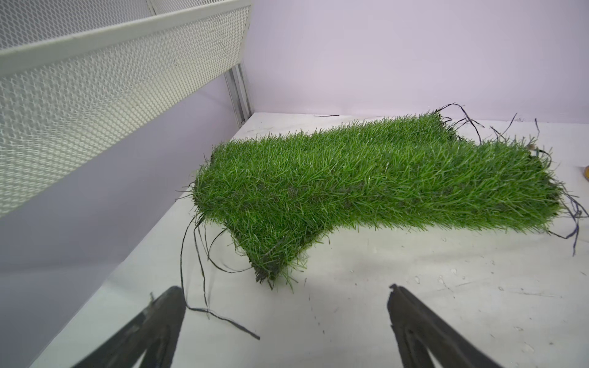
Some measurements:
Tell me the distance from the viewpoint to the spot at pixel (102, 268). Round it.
26 centimeters.
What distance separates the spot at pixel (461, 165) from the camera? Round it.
About 18 centimeters.
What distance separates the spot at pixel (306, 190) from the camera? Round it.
It's 19 centimeters away.
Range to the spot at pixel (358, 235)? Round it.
Close to 22 centimeters.
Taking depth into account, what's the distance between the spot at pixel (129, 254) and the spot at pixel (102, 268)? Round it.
It comes to 6 centimeters.
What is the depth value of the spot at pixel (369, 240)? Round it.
21 centimeters from the camera.
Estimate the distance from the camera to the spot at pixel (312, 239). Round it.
Close to 22 centimeters.
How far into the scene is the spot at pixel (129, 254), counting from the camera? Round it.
The spot at pixel (129, 254) sits about 24 centimeters away.
